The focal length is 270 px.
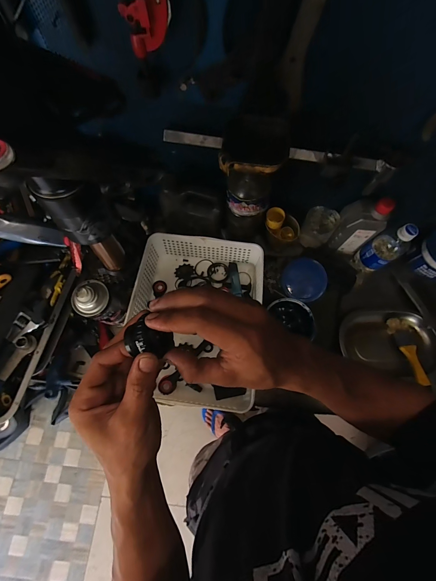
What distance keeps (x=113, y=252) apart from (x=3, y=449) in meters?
1.45

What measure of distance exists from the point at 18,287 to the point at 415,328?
2.726 feet

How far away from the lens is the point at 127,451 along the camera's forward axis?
0.23 meters

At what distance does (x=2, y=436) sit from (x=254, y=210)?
4.954ft

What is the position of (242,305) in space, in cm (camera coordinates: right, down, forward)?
(2.1, 1.2, 23.1)

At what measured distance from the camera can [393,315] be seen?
625mm

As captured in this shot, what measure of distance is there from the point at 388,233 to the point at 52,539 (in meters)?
1.66

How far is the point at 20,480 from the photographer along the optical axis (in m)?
1.22

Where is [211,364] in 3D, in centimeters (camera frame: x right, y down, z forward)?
(-0.6, 6.7, 24.8)

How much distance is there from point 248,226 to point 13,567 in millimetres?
1644

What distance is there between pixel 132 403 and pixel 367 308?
1.938ft

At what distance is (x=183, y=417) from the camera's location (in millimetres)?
1281

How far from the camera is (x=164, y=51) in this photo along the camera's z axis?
347mm

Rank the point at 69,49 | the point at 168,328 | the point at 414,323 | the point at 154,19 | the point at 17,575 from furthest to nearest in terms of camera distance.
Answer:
the point at 17,575
the point at 414,323
the point at 69,49
the point at 154,19
the point at 168,328

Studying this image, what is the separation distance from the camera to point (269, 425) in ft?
1.65

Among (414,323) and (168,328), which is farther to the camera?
(414,323)

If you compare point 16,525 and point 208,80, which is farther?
point 16,525

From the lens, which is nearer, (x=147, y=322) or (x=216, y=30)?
(x=147, y=322)

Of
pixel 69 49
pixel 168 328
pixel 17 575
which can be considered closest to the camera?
pixel 168 328

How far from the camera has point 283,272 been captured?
638mm

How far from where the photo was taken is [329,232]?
0.63m

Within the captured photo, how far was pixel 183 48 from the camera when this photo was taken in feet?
1.12

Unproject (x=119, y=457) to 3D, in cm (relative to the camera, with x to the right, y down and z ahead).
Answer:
(-8.4, 14.4, 23.5)
